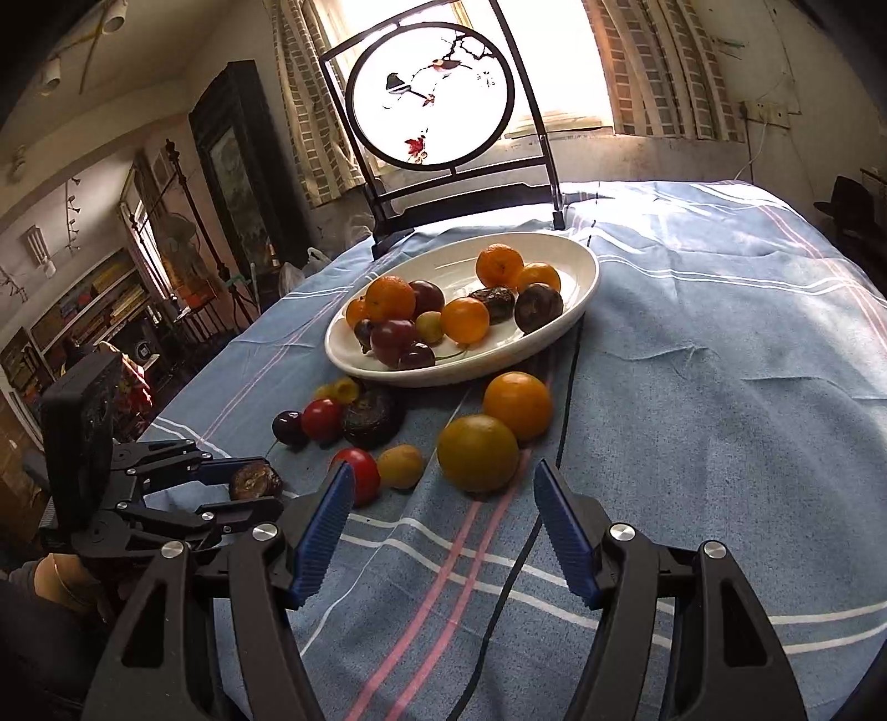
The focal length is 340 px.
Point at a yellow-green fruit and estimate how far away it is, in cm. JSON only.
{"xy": [478, 454], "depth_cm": 15.1}
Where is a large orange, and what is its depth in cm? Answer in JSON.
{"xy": [519, 399], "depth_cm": 17.4}
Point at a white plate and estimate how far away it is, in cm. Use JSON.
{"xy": [448, 266], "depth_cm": 39.3}
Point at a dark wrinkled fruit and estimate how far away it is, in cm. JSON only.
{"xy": [540, 304], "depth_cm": 23.1}
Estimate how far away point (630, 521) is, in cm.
12.3
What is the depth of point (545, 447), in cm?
17.5
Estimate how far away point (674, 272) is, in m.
0.276
